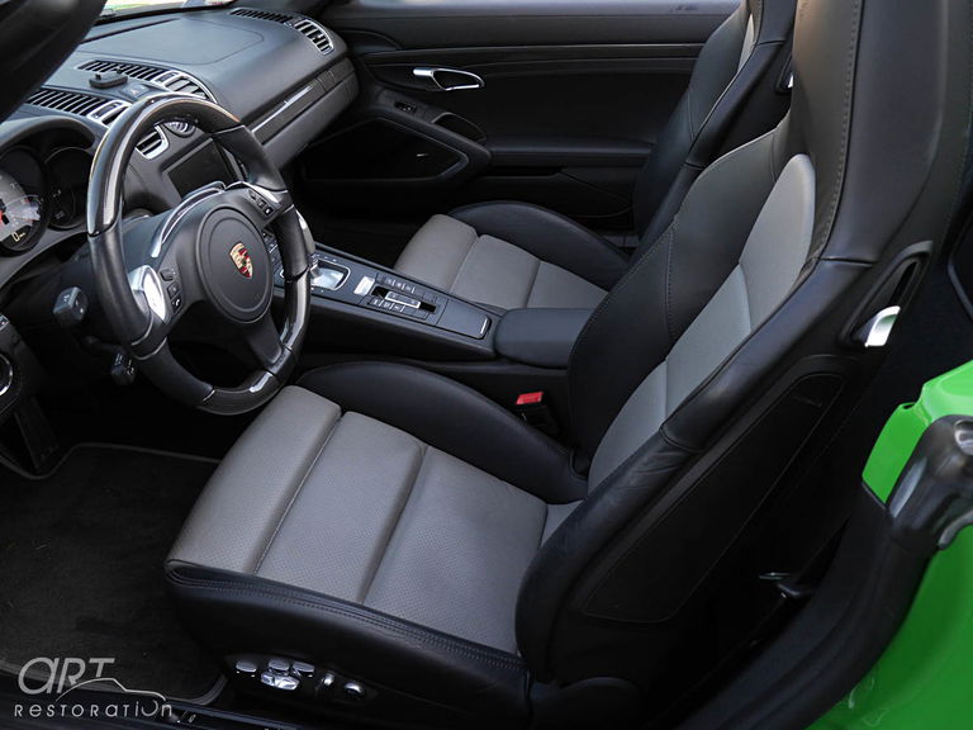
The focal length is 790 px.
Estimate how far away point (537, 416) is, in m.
1.264
